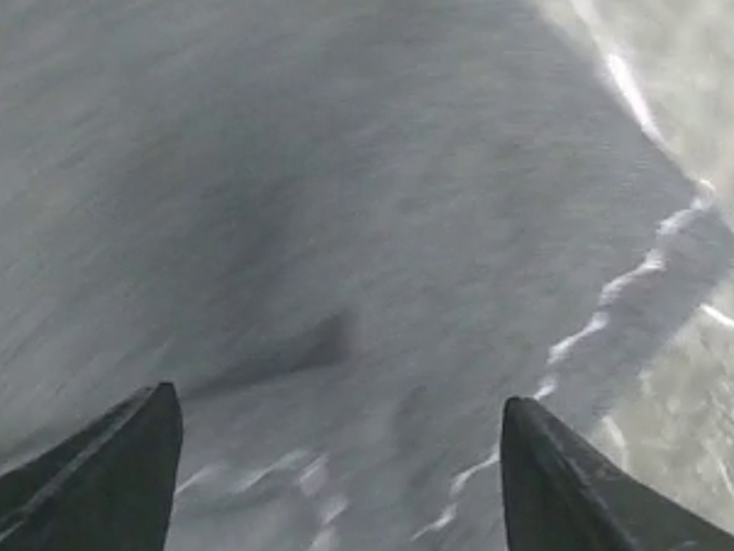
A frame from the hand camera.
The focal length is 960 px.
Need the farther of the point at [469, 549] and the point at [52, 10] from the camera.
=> The point at [469, 549]
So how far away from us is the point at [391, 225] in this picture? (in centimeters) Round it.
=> Around 26 centimeters
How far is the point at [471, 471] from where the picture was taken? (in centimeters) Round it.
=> Around 27 centimeters
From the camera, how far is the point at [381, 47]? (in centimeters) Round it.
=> Around 26 centimeters
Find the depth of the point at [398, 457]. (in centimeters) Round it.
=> Around 26 centimeters
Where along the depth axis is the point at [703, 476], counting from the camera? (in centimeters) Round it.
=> Around 30 centimeters
